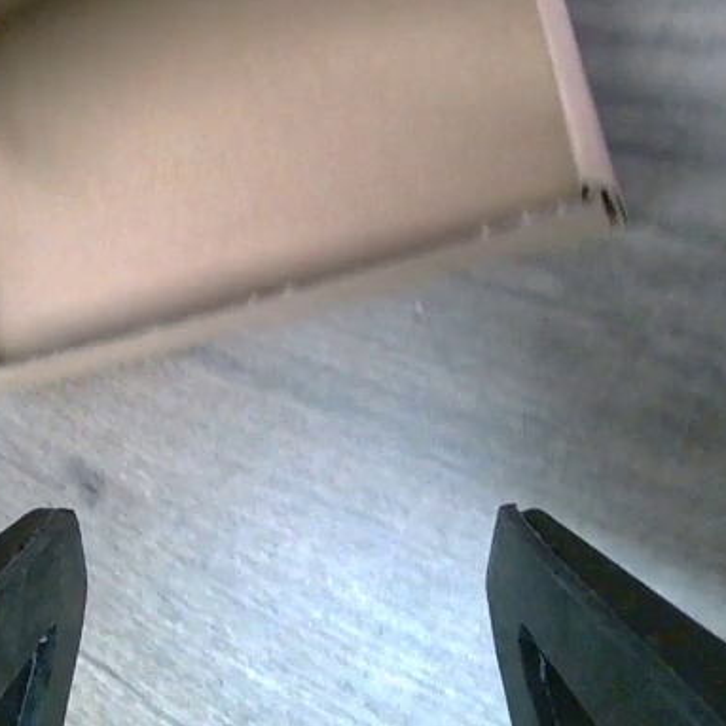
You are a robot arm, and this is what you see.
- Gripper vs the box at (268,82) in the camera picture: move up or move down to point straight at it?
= up
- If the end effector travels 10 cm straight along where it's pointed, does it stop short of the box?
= yes
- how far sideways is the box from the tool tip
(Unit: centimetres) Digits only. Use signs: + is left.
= +0.5
